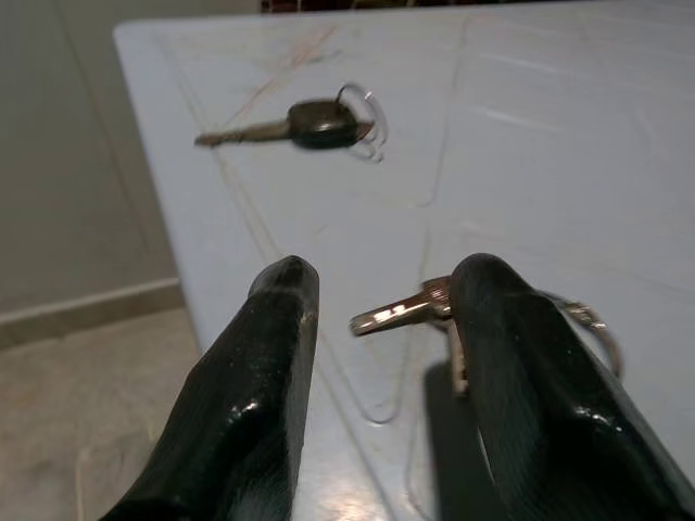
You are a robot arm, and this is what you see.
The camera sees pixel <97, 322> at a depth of 93.1 cm.
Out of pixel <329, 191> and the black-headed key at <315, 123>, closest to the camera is pixel <329, 191>.
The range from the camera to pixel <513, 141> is 22.5 cm.
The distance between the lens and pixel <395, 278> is 14.3 cm.
